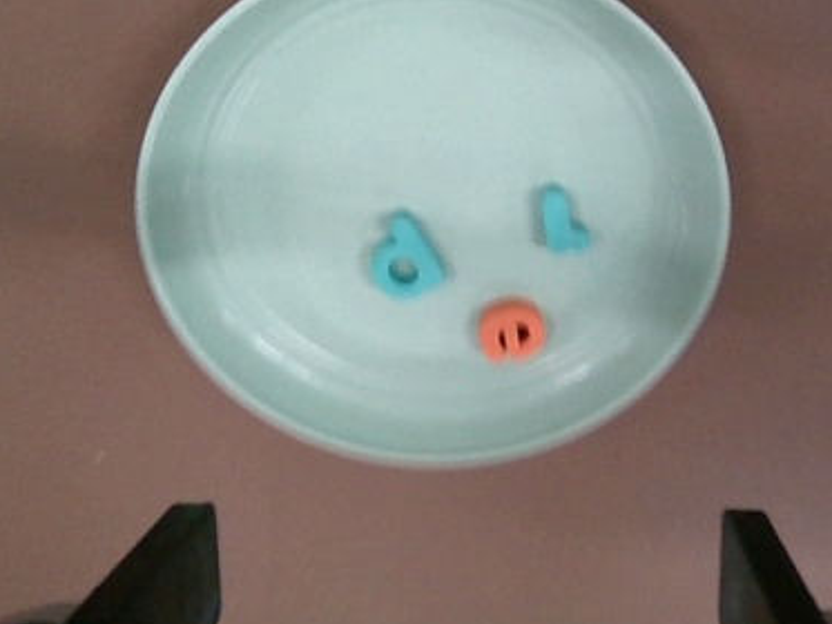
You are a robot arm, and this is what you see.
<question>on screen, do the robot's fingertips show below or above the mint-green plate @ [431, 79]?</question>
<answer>below</answer>
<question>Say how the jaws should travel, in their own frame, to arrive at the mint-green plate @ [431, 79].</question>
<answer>left by 22 millimetres, up by 90 millimetres, forward by 137 millimetres</answer>
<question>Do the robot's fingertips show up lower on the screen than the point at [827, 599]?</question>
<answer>no</answer>
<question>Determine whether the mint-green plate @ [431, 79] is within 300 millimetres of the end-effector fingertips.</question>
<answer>yes</answer>
